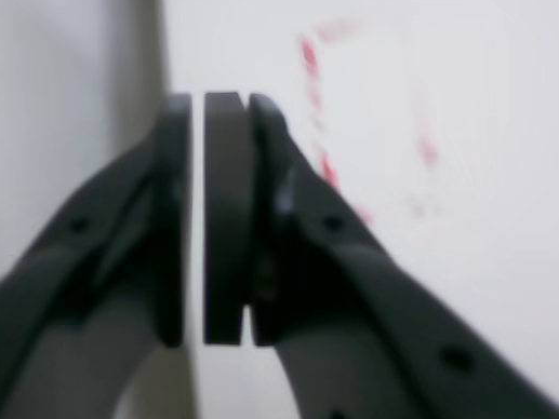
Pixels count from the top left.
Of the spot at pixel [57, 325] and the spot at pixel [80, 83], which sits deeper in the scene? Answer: the spot at pixel [80, 83]
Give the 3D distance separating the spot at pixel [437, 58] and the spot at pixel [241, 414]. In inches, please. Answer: 12 in
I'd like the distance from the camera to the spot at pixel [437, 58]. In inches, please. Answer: 16 in
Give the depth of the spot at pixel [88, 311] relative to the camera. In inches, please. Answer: 3 in
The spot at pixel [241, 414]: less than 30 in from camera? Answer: yes
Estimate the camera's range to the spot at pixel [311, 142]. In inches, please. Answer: 18 in
